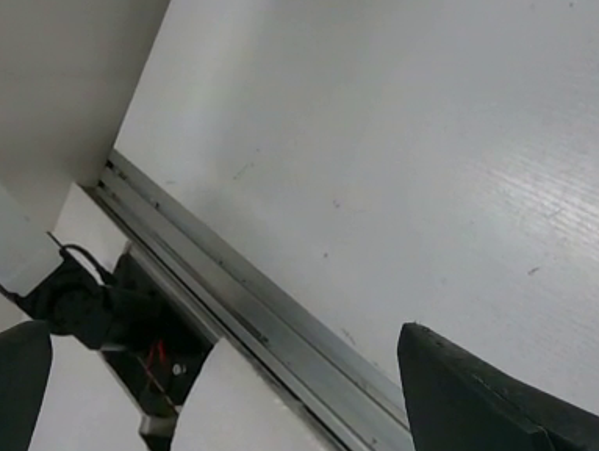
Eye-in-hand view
What's the camera depth reading for point <521, 422>? Report lengths in centimeters. Return JSON. -> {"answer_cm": 9}
Which is the more faraway one, point <408, 312> or point <94, 152>? Return JSON. -> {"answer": "point <94, 152>"}
Which is farther from the spot the photo was taken from, point <499, 122> or point <249, 24>? Return JSON. -> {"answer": "point <249, 24>"}
Next, the distance between point <521, 422> and point <249, 24>. Report lengths in centimeters. Return JSON. -> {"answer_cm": 58}
For this image, determine the depth of point <552, 201>. Report lengths in centimeters. Return JSON. -> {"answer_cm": 36}
Using depth, how far is point <499, 122> from point <552, 201>? Report lengths in centimeters. Return JSON. -> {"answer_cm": 6}
